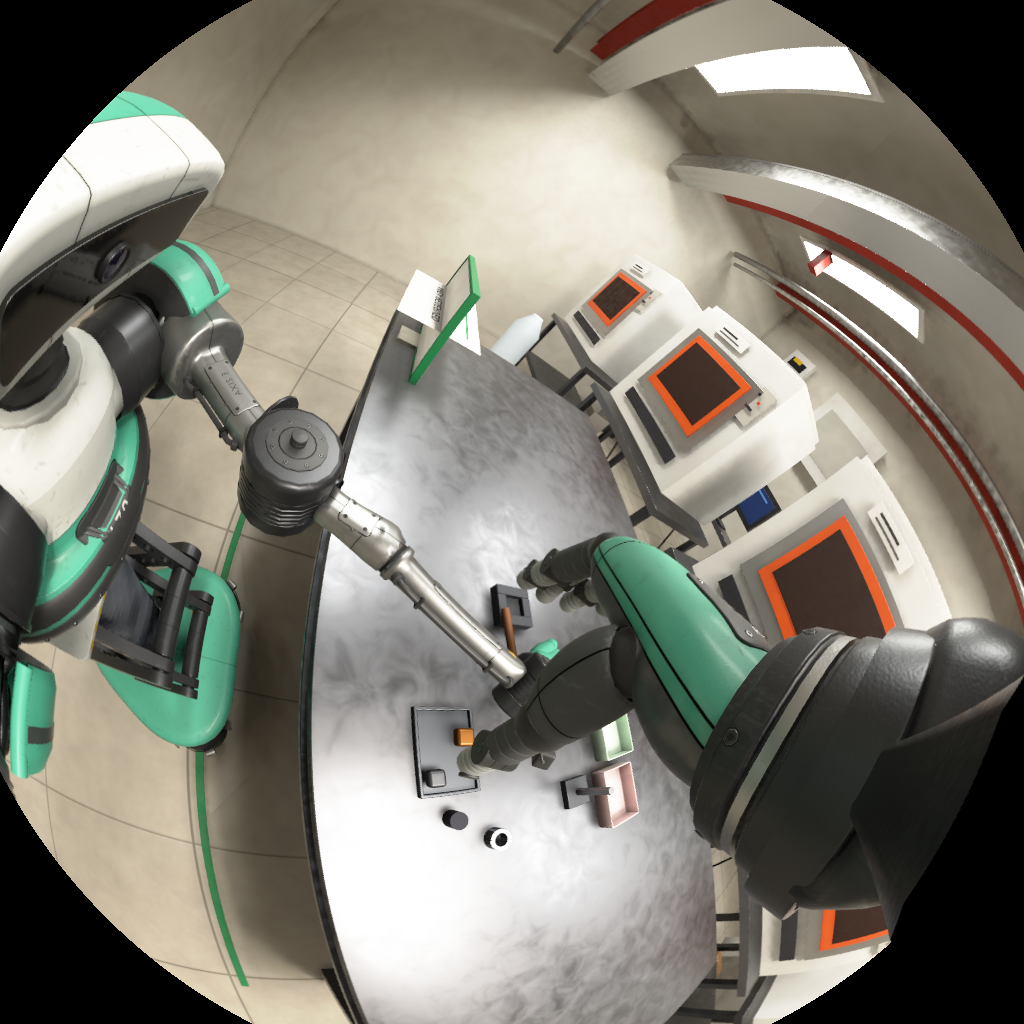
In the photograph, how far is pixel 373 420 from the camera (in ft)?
2.27

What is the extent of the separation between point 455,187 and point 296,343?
2566mm

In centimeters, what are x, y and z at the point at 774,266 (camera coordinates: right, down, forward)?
(389.0, -363.8, 313.7)

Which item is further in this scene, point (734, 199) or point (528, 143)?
point (734, 199)

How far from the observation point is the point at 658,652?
7.6cm

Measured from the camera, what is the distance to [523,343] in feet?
8.70

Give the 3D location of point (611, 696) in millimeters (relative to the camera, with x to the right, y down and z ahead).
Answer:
(28, 51, 84)

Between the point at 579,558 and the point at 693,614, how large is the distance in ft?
0.24

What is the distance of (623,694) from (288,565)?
1453mm

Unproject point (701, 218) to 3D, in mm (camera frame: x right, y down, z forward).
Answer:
(2382, -3690, 2761)

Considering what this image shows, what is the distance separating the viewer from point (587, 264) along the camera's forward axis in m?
3.40

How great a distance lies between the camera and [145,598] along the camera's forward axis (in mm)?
409

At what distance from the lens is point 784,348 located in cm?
382.5

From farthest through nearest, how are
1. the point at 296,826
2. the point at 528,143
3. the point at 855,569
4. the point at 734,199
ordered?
the point at 734,199, the point at 528,143, the point at 855,569, the point at 296,826

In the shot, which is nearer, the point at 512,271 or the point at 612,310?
the point at 612,310

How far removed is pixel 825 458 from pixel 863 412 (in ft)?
3.29

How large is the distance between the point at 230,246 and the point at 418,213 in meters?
2.00

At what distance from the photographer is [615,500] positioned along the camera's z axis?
4.330 feet

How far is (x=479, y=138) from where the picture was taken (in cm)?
203.3

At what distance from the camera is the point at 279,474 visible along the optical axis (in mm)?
226

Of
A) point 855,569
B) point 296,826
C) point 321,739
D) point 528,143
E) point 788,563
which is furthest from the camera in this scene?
point 528,143

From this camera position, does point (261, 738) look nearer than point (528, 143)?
Yes

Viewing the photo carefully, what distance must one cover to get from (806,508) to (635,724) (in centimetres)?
121.8
